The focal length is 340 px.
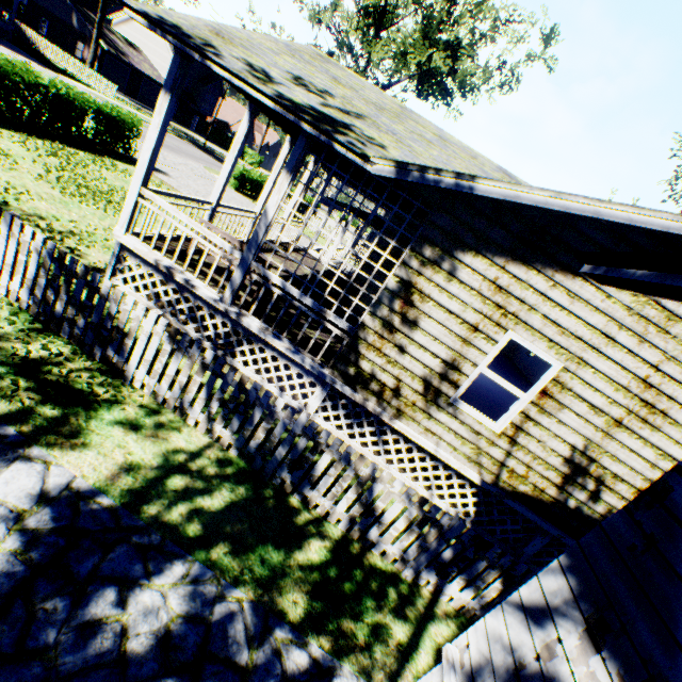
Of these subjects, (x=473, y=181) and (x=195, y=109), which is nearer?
(x=473, y=181)

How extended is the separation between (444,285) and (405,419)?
2559 millimetres

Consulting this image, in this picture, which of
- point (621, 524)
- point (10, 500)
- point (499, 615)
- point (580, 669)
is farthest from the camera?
point (10, 500)

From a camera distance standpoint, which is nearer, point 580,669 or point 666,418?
point 580,669

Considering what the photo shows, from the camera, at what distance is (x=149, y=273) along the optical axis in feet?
26.7

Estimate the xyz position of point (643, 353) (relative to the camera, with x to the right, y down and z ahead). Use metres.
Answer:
(4.65, 0.19, 5.25)

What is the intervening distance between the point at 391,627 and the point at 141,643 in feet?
9.30

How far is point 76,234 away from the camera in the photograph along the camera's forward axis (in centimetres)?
792

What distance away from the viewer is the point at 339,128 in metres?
5.26

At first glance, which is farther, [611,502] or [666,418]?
[611,502]

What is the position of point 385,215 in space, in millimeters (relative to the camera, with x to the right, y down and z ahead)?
(4616, -13070, 35594)

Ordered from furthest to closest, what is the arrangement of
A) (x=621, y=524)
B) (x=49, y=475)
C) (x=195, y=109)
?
(x=195, y=109) → (x=49, y=475) → (x=621, y=524)

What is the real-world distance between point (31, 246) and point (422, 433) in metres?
6.85

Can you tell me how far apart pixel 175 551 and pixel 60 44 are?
5790 centimetres

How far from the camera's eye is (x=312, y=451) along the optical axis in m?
4.69

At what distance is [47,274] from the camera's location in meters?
4.88

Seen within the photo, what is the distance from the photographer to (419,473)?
6711 mm

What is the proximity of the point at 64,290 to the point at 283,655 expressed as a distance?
535cm

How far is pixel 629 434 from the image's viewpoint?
18.4ft

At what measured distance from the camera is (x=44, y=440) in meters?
3.82

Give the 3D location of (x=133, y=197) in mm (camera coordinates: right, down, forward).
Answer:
(-3899, -2696, 6414)

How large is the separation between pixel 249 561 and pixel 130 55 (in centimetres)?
5777

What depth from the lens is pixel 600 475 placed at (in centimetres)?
588
